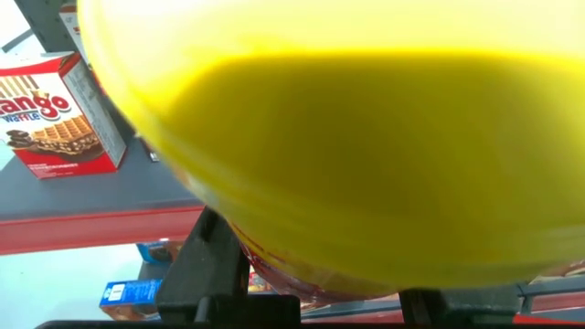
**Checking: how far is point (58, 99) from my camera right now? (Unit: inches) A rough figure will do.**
12 in

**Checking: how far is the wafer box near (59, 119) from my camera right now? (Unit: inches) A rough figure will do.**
13 in

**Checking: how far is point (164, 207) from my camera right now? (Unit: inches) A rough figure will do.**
13 in

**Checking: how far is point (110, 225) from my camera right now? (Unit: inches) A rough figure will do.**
13 in

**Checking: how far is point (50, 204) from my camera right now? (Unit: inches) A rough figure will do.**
14 in

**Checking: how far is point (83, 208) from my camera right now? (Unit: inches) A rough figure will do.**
13 in

